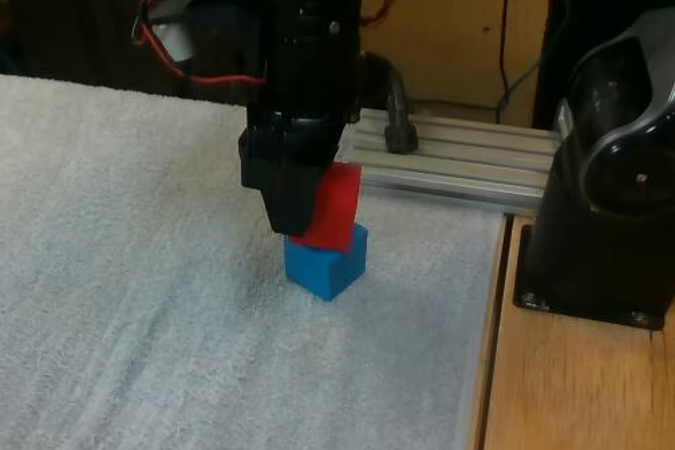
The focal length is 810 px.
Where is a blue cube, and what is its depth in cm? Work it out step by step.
Position in the image: (324, 272)
Edges: (287, 273), (365, 258)
Span in the image = sqrt((365 - 287)^2 + (273 - 258)^2) = 79 px
Actual span ≈ 5.1 cm
Distance = focal length * actual span / span in the image = 810 * 5.1 / 79 = 52.3 cm
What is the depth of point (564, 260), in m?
0.481
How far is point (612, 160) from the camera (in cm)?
40.2
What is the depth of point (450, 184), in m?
0.588
